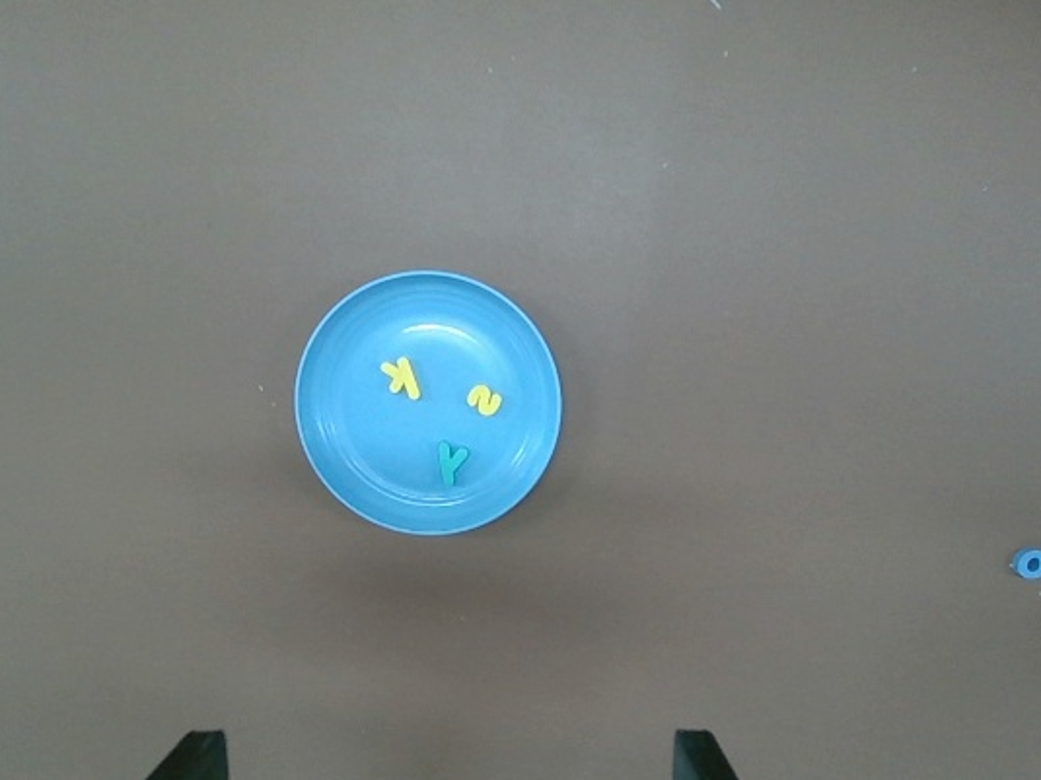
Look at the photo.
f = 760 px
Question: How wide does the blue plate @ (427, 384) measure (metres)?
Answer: About 0.198 metres across.

